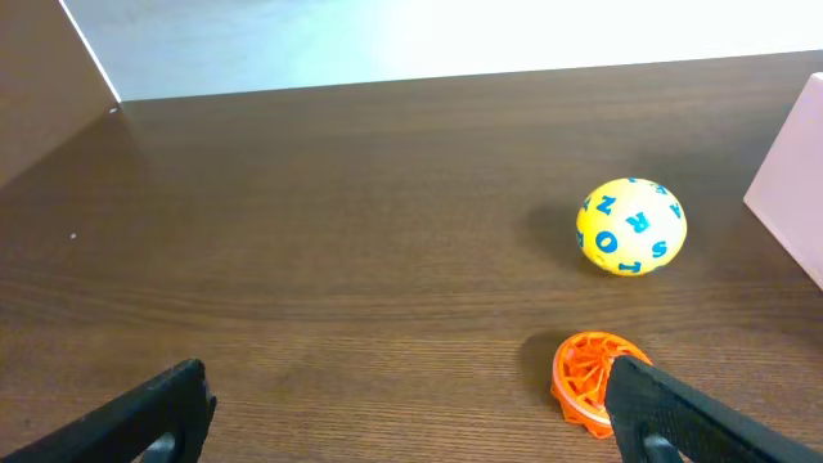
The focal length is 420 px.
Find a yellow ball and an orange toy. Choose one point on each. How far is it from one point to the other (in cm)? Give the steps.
Yellow ball: at (630, 217), depth ≈ 25.3 cm
Orange toy: at (589, 349), depth ≈ 22.7 cm
Gap across the image ≈ 8.1 cm
Depth gap = 25.3 − 22.7 = 2.6 cm
Straight-line distance = √(gap across the image² + depth gap²) = √(8.1² + 2.6²) = 8.5 cm
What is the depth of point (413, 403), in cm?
23.9
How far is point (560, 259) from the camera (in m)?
0.31
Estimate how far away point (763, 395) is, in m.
0.22
